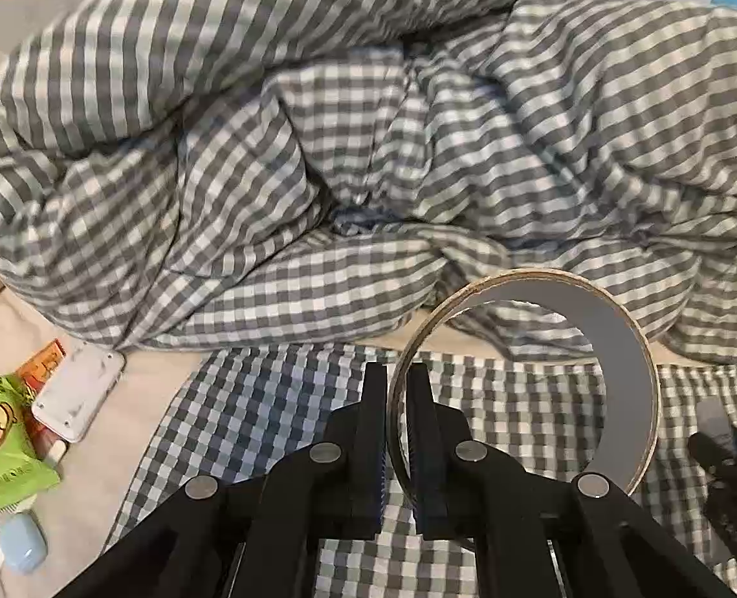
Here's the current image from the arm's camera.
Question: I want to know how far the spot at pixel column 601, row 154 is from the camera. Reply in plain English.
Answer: Looking through the camera, the spot at pixel column 601, row 154 is about 22.7 cm away.

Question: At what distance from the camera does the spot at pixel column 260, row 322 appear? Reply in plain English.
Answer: Measured from the camera, the spot at pixel column 260, row 322 is 32.1 cm away.

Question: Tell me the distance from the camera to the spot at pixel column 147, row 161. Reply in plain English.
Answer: In camera coordinates, the spot at pixel column 147, row 161 has a depth of 24.6 cm.

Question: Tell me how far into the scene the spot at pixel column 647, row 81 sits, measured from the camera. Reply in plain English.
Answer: The image puts the spot at pixel column 647, row 81 at a depth of 18.6 cm.

